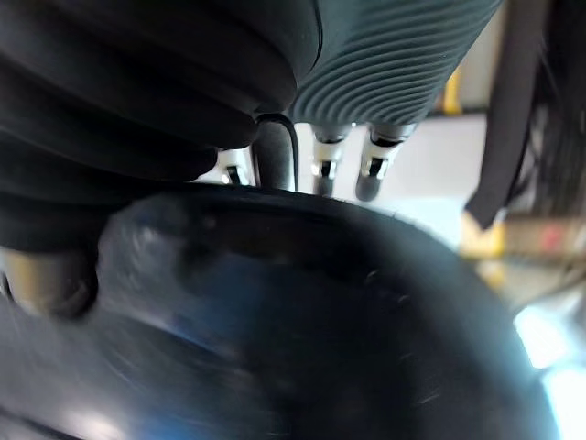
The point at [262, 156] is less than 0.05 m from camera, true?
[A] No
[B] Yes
[A] No
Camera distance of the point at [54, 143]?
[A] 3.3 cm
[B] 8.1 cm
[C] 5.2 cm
[C] 5.2 cm
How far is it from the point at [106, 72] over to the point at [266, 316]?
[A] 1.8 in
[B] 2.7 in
[B] 2.7 in
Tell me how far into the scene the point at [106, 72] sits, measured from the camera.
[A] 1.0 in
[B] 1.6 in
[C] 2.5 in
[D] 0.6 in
[C] 2.5 in
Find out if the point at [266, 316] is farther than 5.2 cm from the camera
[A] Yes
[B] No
[A] Yes
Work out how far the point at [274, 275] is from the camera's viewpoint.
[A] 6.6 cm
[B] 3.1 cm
[A] 6.6 cm
